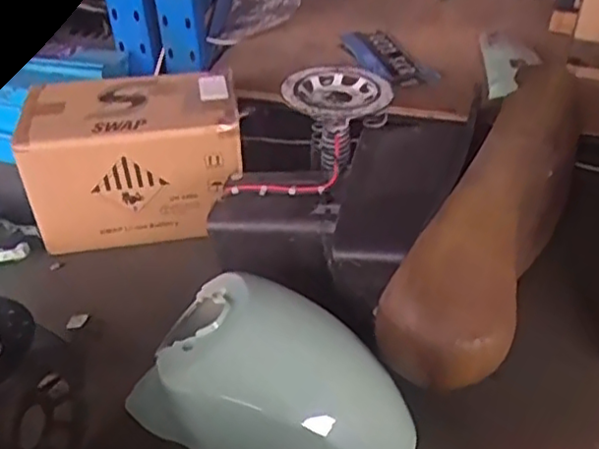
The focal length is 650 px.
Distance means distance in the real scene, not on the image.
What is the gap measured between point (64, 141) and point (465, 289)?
26.76 inches

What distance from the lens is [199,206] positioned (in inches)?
46.42

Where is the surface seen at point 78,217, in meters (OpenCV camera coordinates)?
(-0.388, -0.012, 1.150)

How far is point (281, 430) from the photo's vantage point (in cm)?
81.9

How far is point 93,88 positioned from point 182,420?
63.8 centimetres

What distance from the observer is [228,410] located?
0.81 metres

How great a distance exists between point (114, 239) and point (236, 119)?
0.32 m

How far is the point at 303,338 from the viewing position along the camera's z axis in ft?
2.73

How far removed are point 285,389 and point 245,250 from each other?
10.71 inches

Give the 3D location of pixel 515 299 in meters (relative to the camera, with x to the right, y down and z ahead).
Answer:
(0.277, 0.096, 0.830)

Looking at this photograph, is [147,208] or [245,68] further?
[245,68]

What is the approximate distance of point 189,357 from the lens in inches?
32.07

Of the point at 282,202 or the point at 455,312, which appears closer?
the point at 455,312

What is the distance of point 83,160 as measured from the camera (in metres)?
1.10

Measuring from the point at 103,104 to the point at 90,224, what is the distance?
0.696ft

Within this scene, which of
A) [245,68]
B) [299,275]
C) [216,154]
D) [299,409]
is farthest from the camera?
[245,68]

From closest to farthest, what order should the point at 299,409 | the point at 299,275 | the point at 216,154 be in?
the point at 299,409 → the point at 299,275 → the point at 216,154

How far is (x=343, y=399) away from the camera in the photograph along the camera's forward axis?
2.781 feet

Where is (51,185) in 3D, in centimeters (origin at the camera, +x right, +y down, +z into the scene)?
(-41.7, -6.6, 110.7)

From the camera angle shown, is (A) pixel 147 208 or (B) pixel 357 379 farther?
(A) pixel 147 208

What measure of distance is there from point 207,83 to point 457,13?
54.8 centimetres

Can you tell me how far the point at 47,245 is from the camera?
117.7cm

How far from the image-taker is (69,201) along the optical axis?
1.13 metres
